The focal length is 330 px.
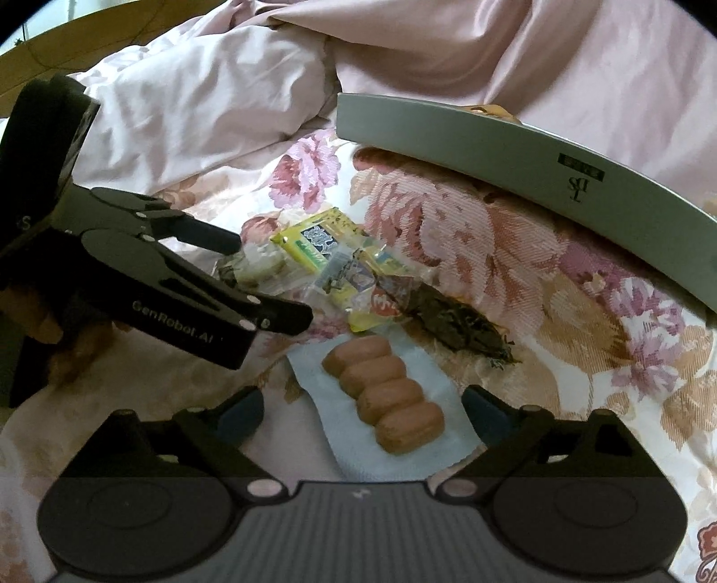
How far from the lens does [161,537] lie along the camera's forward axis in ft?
0.120

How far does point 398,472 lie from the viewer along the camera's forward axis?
0.388 feet

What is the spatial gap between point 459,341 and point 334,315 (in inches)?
2.71

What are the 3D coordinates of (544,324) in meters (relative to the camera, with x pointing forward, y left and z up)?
(0.159, -0.097, -0.007)

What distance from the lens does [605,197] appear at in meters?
0.114

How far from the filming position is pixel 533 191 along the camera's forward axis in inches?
5.61

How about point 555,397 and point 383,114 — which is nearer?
point 555,397

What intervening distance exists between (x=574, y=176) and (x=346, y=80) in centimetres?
33.2

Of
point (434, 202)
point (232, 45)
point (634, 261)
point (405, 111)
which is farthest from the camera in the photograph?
point (232, 45)

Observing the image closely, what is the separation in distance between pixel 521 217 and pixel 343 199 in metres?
0.148

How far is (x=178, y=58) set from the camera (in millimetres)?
232

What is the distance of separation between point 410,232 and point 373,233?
33 mm

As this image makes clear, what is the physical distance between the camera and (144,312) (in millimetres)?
99

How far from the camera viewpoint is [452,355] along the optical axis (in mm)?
162

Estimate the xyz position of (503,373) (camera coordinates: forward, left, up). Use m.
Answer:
(0.154, -0.071, -0.031)

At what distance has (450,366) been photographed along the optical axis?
0.520 ft

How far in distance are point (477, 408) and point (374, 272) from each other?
10.8 centimetres

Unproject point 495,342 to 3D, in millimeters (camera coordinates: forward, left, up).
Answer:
(158, -67, -15)

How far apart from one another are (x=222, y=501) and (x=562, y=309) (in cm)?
16.8

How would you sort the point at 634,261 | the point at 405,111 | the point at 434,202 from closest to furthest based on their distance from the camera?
the point at 634,261
the point at 405,111
the point at 434,202

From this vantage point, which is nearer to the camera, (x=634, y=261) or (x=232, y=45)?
(x=634, y=261)

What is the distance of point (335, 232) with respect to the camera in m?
0.223

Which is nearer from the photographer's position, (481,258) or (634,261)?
(634,261)
